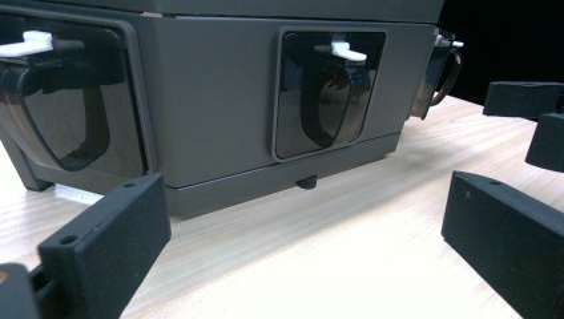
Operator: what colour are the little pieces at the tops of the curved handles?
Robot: they're white.
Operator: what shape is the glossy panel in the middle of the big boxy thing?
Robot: it's roughly a rectangle with rounded corners.
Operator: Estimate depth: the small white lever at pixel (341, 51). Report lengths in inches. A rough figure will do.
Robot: That's 6 inches.
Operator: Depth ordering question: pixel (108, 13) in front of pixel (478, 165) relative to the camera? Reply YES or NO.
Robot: YES
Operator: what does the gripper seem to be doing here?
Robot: approaching a boxy unit with handles
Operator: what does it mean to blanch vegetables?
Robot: boil briefly, then cool in ice water
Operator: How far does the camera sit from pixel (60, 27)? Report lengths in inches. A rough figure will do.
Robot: Depth: 5 inches.
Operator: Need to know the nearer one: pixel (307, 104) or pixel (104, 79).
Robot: It looks like pixel (104, 79) is nearer.
